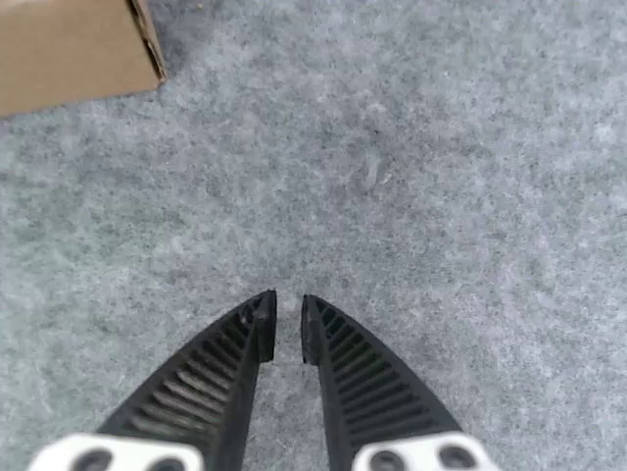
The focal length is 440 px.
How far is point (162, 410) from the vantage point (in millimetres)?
87

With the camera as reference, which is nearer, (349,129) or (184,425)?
(184,425)

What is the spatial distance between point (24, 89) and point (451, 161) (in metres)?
0.184

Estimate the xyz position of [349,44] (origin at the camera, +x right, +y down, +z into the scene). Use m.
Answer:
(0.013, -0.091, 0.210)

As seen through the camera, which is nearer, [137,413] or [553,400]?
[137,413]

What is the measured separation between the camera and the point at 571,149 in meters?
0.221

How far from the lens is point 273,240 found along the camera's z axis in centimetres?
20.0

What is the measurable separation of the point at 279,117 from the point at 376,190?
56 millimetres

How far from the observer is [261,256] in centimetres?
19.8

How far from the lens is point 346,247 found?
203 millimetres

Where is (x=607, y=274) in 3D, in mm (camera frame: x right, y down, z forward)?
(141, 18, 218)

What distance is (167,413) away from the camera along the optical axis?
86 millimetres

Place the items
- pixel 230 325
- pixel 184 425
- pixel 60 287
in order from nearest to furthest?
pixel 184 425
pixel 230 325
pixel 60 287

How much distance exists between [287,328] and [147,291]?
0.063m

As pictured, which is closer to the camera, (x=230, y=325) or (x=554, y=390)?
(x=230, y=325)

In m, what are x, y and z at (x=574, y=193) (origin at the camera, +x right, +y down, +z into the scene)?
(0.125, -0.021, 0.219)

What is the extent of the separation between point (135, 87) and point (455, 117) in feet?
0.482

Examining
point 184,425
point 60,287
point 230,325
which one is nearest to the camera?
point 184,425

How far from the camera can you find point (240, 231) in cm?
19.8

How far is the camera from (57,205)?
0.620 feet

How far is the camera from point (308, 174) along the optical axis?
204 millimetres

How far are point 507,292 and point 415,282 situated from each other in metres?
0.045

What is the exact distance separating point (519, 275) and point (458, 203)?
1.78 inches
